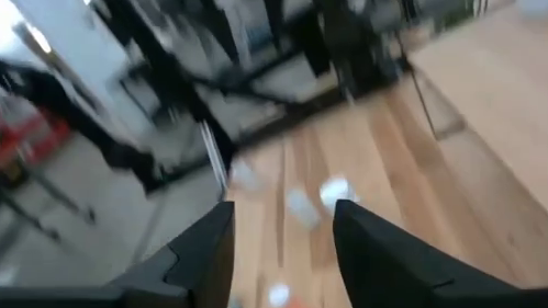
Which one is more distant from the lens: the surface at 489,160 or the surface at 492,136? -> surface at 489,160
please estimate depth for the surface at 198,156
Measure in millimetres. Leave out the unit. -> 896
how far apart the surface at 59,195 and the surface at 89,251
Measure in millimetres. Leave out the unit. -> 1081
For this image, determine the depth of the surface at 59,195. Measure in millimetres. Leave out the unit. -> 3588
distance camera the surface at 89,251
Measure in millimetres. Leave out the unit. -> 2869
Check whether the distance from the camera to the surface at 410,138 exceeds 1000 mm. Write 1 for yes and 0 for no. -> 0
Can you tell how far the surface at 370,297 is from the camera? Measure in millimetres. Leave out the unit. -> 81
